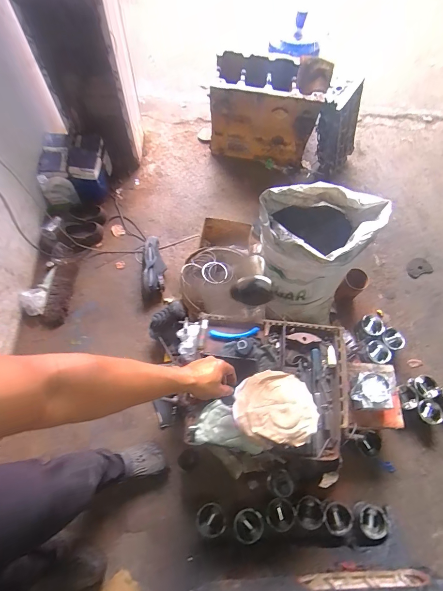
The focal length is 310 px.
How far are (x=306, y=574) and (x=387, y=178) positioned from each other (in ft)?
5.637

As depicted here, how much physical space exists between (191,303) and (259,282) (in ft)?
1.420

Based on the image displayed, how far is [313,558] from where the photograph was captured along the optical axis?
89.5cm

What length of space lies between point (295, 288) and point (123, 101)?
112.5cm

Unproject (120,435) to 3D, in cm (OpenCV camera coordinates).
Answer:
(-37.1, 51.8, 112.6)

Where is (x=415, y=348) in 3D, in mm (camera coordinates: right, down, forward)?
(843, 230, 1321)

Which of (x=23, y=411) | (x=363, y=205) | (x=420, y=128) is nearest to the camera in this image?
(x=23, y=411)

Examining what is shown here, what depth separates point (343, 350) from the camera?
94.6cm

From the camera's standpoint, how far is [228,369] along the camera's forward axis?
1.989 ft

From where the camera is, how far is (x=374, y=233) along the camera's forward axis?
95.3 centimetres

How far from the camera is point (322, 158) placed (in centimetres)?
160.4

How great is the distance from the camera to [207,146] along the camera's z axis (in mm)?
1774

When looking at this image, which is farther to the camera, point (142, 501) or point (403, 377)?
point (403, 377)

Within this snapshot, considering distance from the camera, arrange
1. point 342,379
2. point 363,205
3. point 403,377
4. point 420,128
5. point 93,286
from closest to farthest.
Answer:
point 342,379 → point 363,205 → point 403,377 → point 93,286 → point 420,128

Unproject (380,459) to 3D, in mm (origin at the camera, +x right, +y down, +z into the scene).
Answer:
(605, 622, 1138)

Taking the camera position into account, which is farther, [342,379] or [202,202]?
[202,202]

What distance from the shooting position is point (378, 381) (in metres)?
1.005

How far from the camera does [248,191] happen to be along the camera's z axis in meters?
1.725

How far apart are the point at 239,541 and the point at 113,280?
111.2 cm

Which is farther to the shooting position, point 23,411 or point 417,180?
point 417,180

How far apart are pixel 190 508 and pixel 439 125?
2.381m

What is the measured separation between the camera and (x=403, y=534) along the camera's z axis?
1.020 metres

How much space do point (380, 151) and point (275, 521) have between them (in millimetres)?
1857
